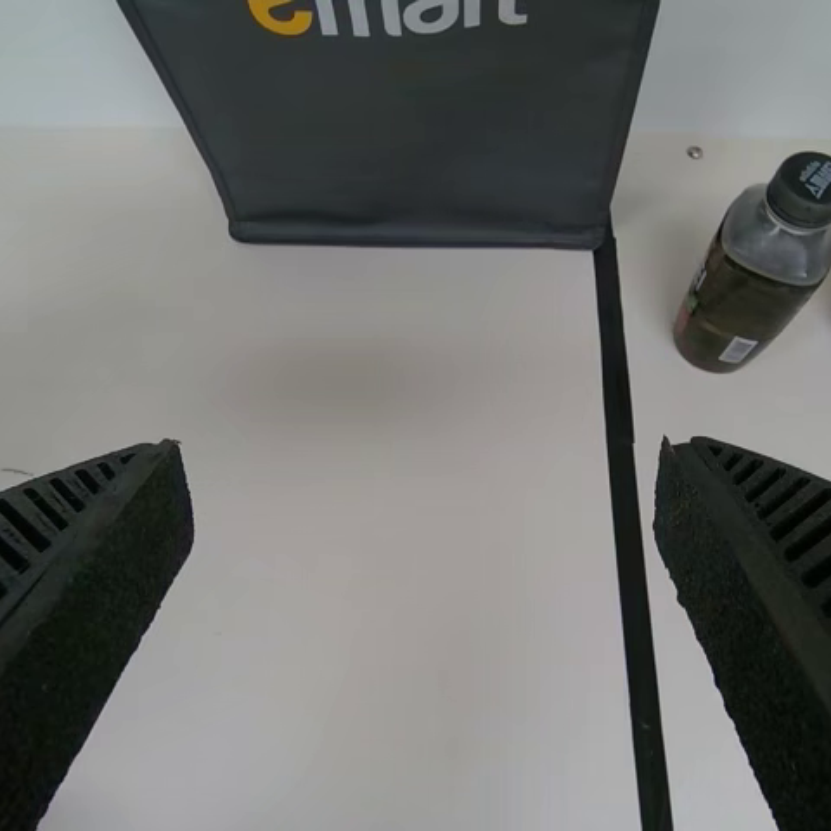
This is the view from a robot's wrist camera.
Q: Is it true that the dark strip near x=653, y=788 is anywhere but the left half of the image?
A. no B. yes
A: B. yes
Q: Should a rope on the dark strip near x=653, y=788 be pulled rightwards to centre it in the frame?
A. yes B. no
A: B. no
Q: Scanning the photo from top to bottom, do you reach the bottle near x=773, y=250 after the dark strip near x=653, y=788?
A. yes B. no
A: B. no
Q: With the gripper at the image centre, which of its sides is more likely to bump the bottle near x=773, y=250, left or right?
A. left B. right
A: B. right
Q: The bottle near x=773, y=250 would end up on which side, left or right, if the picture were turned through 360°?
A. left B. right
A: B. right
